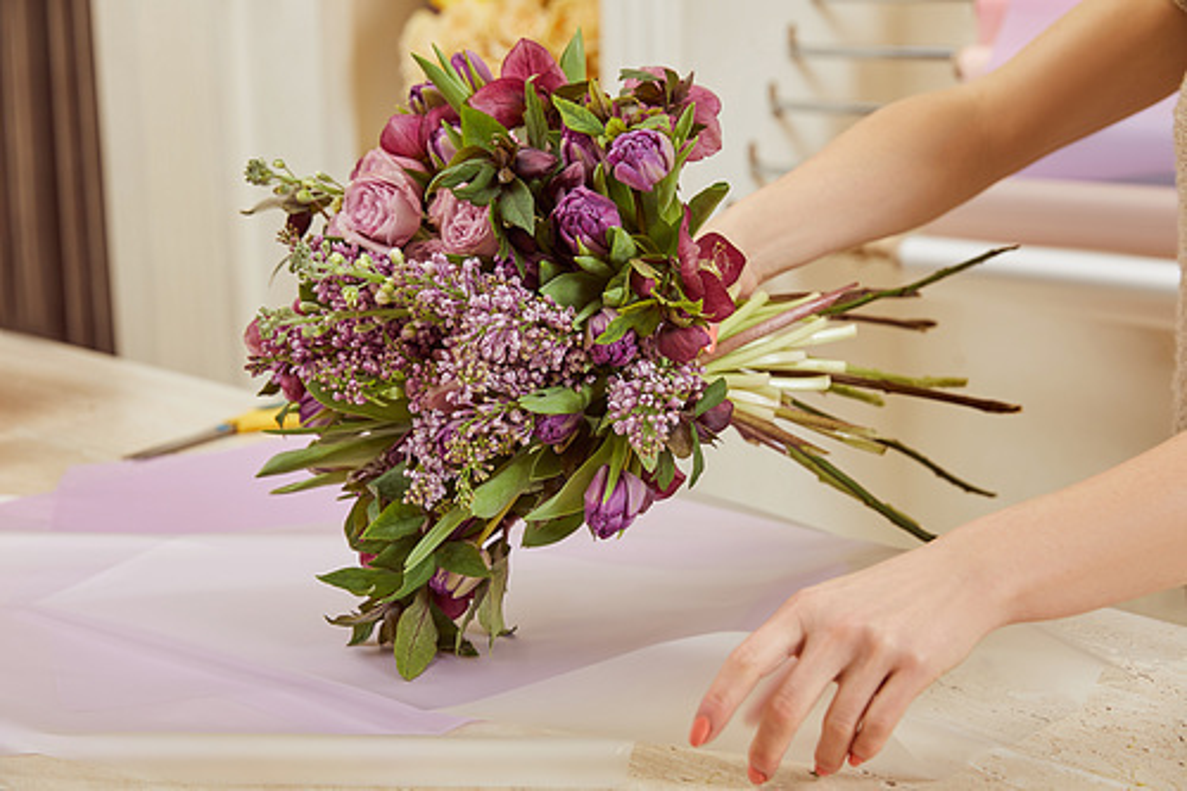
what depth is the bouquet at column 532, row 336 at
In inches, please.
Around 44.0 in
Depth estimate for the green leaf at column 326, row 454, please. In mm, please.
Around 1212 mm
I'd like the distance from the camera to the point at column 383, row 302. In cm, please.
Around 112.5 cm
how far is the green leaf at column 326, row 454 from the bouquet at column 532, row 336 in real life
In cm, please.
Around 15.9 cm
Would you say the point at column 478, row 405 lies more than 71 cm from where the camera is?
Yes
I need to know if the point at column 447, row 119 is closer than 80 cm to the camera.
No
